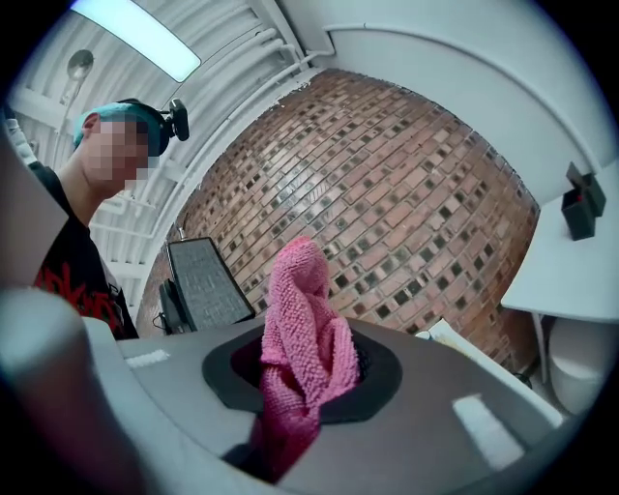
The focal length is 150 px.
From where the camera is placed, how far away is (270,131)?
0.849 metres

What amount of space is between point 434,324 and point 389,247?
353 millimetres

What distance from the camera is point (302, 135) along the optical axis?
0.743 m

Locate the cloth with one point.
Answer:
(301, 334)

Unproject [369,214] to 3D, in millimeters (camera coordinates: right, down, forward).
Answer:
(247, -113, 557)

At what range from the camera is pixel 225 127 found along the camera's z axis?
2.886 ft

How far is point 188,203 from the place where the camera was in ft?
3.611

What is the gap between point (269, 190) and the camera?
0.755m

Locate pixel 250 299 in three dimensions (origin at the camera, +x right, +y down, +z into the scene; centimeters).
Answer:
(-29.4, 29.3, 69.1)

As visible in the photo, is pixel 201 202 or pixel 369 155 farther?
pixel 201 202

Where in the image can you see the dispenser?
[329, 399]

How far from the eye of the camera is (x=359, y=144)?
2.019 feet

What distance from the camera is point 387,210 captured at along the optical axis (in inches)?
21.03

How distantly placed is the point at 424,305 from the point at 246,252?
33.17 inches

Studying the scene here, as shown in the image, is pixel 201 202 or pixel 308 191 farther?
pixel 201 202

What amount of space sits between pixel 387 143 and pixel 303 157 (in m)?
0.429

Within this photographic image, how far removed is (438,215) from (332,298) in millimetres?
542

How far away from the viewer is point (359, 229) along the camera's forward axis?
563 millimetres

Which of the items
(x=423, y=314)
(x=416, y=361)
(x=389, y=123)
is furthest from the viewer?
(x=389, y=123)
